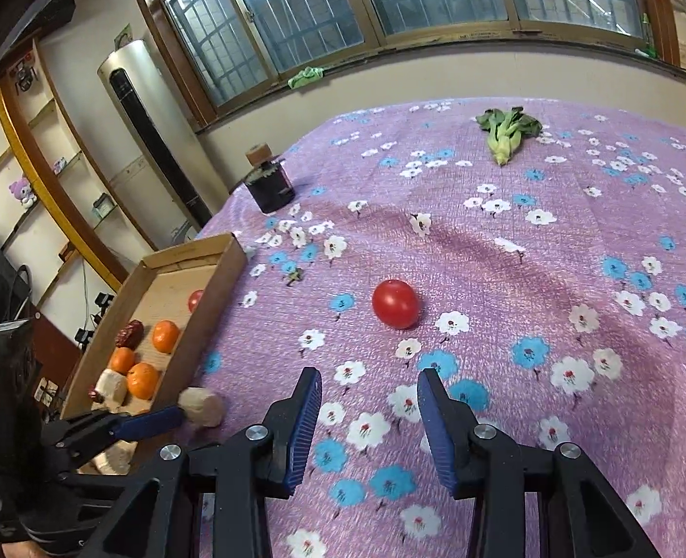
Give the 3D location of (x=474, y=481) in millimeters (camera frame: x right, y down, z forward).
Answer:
(33, 51, 58)

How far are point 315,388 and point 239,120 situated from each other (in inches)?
75.68

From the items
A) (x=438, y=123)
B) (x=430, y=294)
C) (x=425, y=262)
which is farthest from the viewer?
(x=438, y=123)

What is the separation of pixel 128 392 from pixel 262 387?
187 millimetres

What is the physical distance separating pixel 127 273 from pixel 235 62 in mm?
1585

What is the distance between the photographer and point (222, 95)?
1749mm

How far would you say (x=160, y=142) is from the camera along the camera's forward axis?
1.432 m

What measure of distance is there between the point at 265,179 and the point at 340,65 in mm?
1120

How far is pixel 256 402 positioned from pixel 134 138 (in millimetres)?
2036

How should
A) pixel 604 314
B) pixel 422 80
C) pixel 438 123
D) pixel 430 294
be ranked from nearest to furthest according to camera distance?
pixel 604 314 < pixel 430 294 < pixel 438 123 < pixel 422 80

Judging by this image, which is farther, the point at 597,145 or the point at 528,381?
the point at 597,145

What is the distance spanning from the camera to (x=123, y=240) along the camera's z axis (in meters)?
1.667

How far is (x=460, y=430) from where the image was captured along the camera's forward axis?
7.5 centimetres

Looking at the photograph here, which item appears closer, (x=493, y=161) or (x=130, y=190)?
(x=493, y=161)

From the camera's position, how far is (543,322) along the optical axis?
0.154 m

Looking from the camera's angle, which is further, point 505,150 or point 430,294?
point 505,150

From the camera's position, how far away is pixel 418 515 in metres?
0.111

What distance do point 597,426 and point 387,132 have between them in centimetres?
50.8

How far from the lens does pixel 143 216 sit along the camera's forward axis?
5.655 ft

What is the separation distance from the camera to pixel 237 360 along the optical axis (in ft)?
0.767

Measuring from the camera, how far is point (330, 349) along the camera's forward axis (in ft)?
0.679

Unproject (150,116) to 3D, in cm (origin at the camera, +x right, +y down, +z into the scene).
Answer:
(-117.4, -99.1, 132.2)

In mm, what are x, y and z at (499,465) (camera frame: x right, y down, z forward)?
(39, 46, 57)
